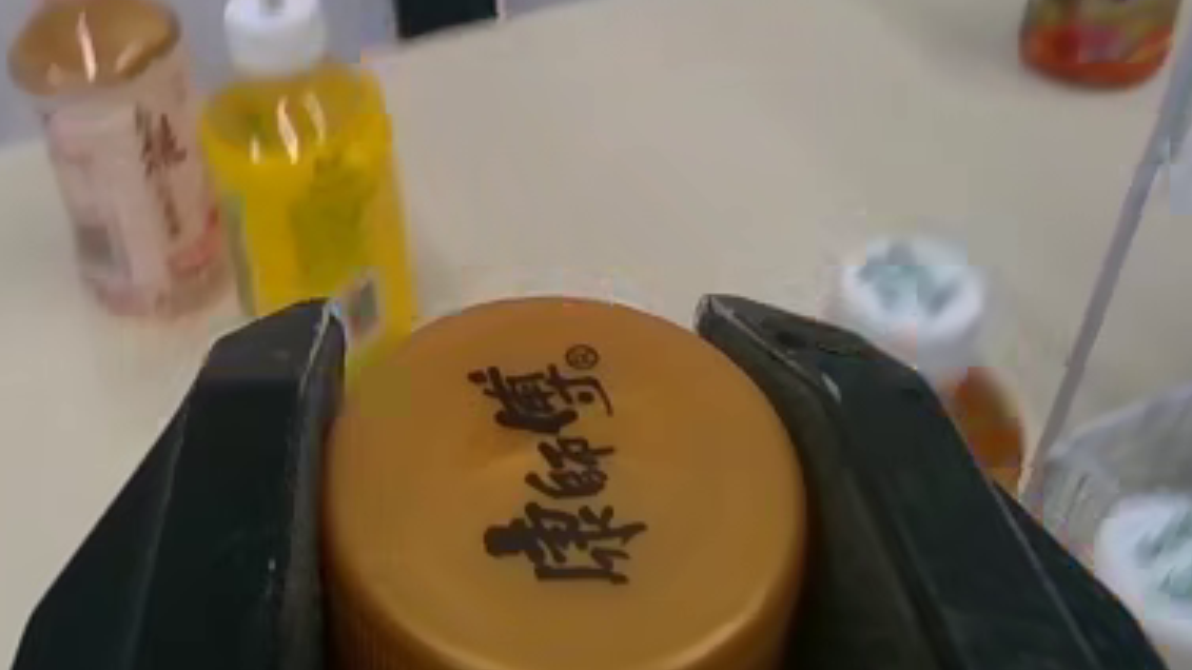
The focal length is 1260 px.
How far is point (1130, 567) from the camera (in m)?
0.203
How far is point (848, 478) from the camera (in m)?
0.069
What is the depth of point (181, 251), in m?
0.474
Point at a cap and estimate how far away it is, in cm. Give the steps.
Position in the image: (561, 485)
Edge pixels: (327, 579), (798, 579)
Apparent size = 798 - 327 = 471 px
True size ≈ 2.6 cm
Depth = focal length · true size / apparent size = 1260 · 2.6 / 471 = 7.0 cm
